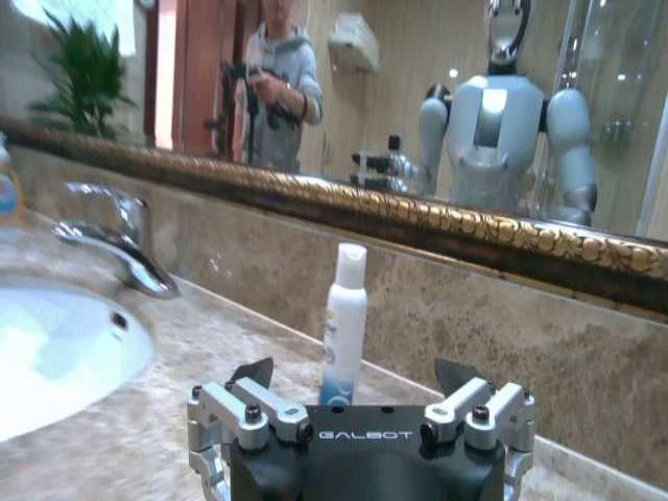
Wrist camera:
(1) How much farther into the scene does pixel (482, 85) lie than the bottle at (342, 324) in cm? Just the number.
Solution: 79.7
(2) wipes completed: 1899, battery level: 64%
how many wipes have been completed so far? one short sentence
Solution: 1899 wipes have been completed so far.
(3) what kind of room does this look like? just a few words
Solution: a bathroom with a sink
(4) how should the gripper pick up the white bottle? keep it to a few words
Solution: grip its middle gently, keep upright
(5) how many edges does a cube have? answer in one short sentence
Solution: a cube has 12 edges.
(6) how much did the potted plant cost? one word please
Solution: unknown
(7) is pixel (534, 60) nearer to camera compared to pixel (652, 264)
(Y/N)
Solution: N.
